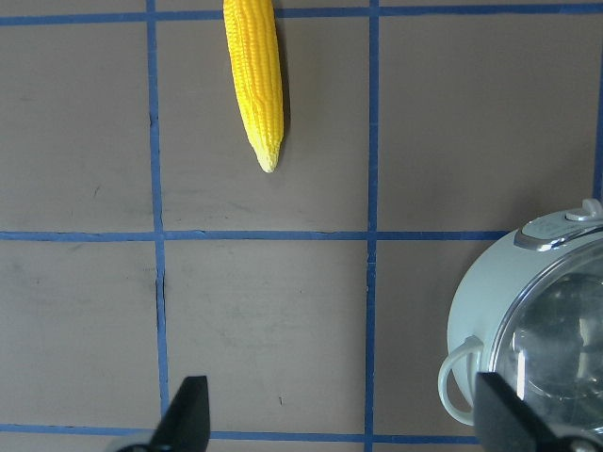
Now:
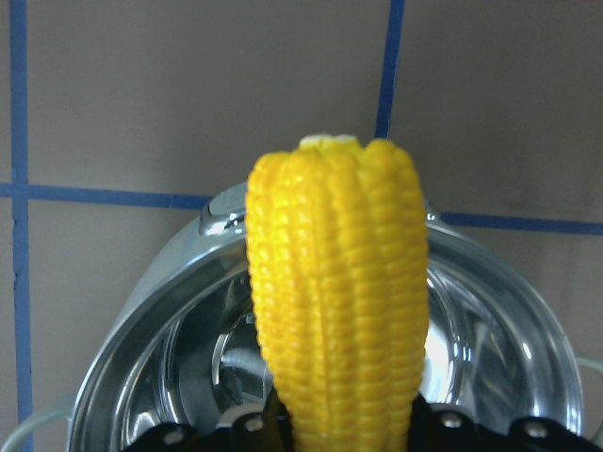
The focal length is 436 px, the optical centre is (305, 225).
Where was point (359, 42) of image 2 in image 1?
[580, 115]
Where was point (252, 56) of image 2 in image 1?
[509, 132]
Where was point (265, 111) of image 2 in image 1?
[519, 165]
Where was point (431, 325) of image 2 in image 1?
out of view
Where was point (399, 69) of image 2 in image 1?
out of view
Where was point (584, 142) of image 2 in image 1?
out of view
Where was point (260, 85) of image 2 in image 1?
[515, 149]
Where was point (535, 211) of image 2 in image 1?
out of view
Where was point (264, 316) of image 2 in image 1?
moved
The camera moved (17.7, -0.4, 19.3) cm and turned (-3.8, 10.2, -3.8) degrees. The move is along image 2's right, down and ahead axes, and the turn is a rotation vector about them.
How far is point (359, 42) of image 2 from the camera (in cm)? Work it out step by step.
Same point in image 1: (580, 115)
Lens distortion: small
Corrected for the turn = (580, 115) rotated by (3.8, -10.2, 3.8) degrees = (492, 110)
Shift in x = 492 - 359 = 133 px
Pixels from centre = 492 - 305 = 187 px
Depth = (focal length · move right - pixels from centre · move ahead) / shift = (436 · 17.7 - 187 · 19.3) / 133 = (7717.2 - 3609.1) / 133 = 4108.1 / 133 = 30.9 cm
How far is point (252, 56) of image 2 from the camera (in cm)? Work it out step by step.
Same point in image 1: (509, 132)
Lens distortion: small
Corrected for the turn = (509, 132) rotated by (3.8, -10.2, 3.8) degrees = (429, 119)
Shift in x = 429 - 252 = 177 px
Pixels from centre = 429 - 305 = 124 px
Depth = (focal length · move right - pixels from centre · move ahead) / shift = (436 · 17.7 - 124 · 19.3) / 177 = (7717.2 - 2393.2) / 177 = 5324 / 177 = 30.1 cm
